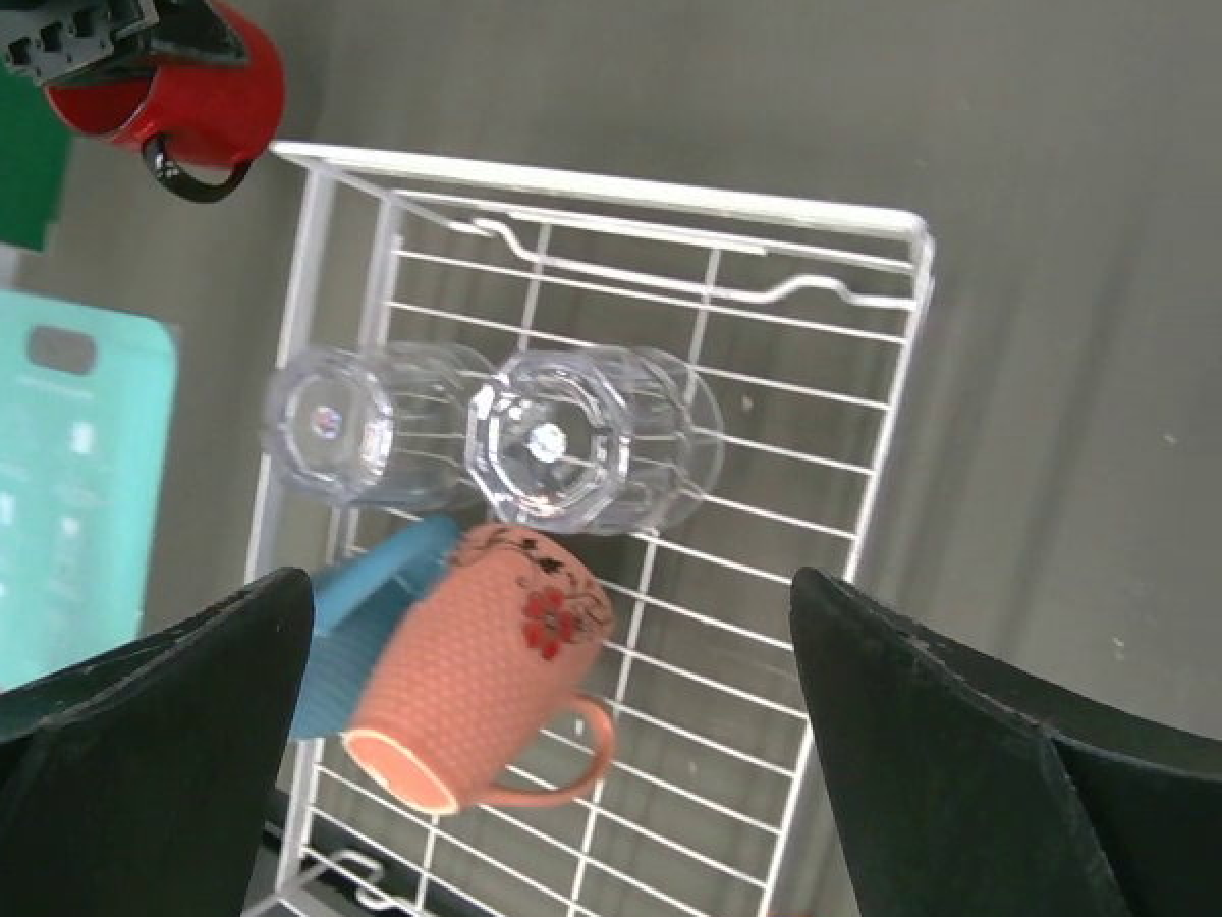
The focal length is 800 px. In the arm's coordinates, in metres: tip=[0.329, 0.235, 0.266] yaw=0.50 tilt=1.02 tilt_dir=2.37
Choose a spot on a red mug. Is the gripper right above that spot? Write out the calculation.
Red mug: pixel (188, 113)
Spot straight below the gripper: (782, 558)
Gap right in the picture ≈ -0.260 m
Gap up in the picture ≈ 0.215 m
Picture right, in the arm's axes = (cos(yaw), sin(yaw)) = (cos(0.50), sin(0.50)) = (0.878, 0.479)
Picture up, in the arm's axes = (-sin(yaw), cos(yaw)) = (-0.479, 0.878)
Move = gap right · picture right + gap up · picture up = -0.260 · (0.878, 0.479) + 0.215 · (-0.479, 0.878) = (-0.331, 0.064) m
Target = tip + move = (0.329, 0.235) + (-0.331, 0.064) = (-0.002, 0.299) m
Distance to move = √((-0.331)² + 0.064²) = 0.337 m
Lined up (within 0.02 m)? 0.337 ≥ 0.02, so no
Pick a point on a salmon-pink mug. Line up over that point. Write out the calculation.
Salmon-pink mug: pixel (485, 661)
Spot straight below the gripper: (782, 558)
Gap right in the picture ≈ -0.091 m
Gap up in the picture ≈ -0.038 m
Picture right, in the arm's axes = (cos(yaw), sin(yaw)) = (cos(0.50), sin(0.50)) = (0.878, 0.479)
Picture up, in the arm's axes = (-sin(yaw), cos(yaw)) = (-0.479, 0.878)
Move = gap right · picture right + gap up · picture up = -0.091 · (0.878, 0.479) + (-0.038) · (-0.479, 0.878) = (-0.062, -0.077) m
Target = tip + move = (0.329, 0.235) + (-0.062, -0.077) = (0.267, 0.158) m
Distance to move = √((-0.062)² + (-0.077)²) = 0.099 m
Already lined up (within 0.02 m)? 0.099 ≥ 0.02, so no
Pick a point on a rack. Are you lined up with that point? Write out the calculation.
Rack: pixel (795, 300)
Spot straight below the gripper: (782, 558)
Gap right in the picture ≈ 0.010 m
Gap up in the picture ≈ 0.118 m
Picture right, in the arm's axes = (cos(yaw), sin(yaw)) = (cos(0.50), sin(0.50)) = (0.878, 0.479)
Picture up, in the arm's axes = (-sin(yaw), cos(yaw)) = (-0.479, 0.878)
Move = gap right · picture right + gap up · picture up = 0.010 · (0.878, 0.479) + 0.118 · (-0.479, 0.878) = (-0.048, 0.108) m
Target = tip + move = (0.329, 0.235) + (-0.048, 0.108) = (0.281, 0.343) m
Distance to move = √((-0.048)² + 0.108²) = 0.118 m
Lined up (within 0.02 m)? 0.118 ≥ 0.02, so no
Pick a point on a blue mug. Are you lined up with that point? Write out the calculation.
Blue mug: pixel (363, 596)
Spot straight below the gripper: (782, 558)
Gap right in the picture ≈ -0.156 m
Gap up in the picture ≈ -0.016 m
Picture right, in the arm's axes = (cos(yaw), sin(yaw)) = (cos(0.50), sin(0.50)) = (0.878, 0.479)
Picture up, in the arm's axes = (-sin(yaw), cos(yaw)) = (-0.479, 0.878)
Move = gap right · picture right + gap up · picture up = -0.156 · (0.878, 0.479) + (-0.016) · (-0.479, 0.878) = (-0.129, -0.089) m
Target = tip + move = (0.329, 0.235) + (-0.129, -0.089) = (0.200, 0.146) m
Distance to move = √((-0.129)² + (-0.089)²) = 0.157 m
Lined up (within 0.02 m)? 0.157 ≥ 0.02, so no
